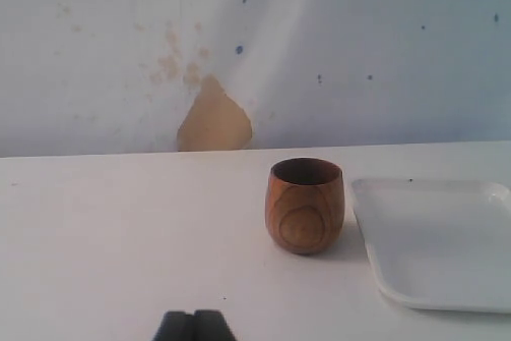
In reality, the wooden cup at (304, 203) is 6 cm wide.
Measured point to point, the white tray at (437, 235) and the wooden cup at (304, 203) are 13 cm apart.
